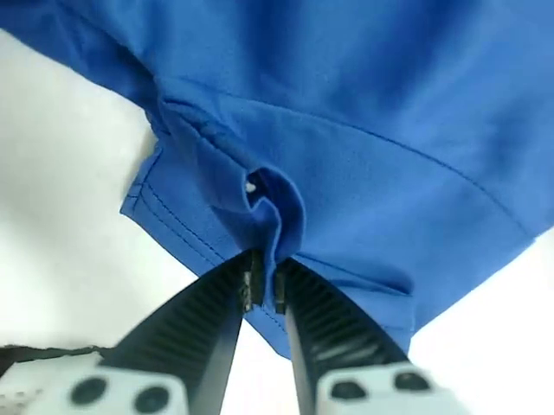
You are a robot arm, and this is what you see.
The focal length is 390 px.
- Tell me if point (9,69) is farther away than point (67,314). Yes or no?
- No.
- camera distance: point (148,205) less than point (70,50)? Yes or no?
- No.
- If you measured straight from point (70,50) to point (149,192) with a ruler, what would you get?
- Around 5.3 centimetres.
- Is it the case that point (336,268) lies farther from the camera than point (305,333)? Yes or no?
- Yes.
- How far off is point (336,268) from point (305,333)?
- Around 7.0 centimetres.
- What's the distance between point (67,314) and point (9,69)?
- Around 10.8 centimetres.
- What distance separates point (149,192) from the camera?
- Around 14.9 centimetres.
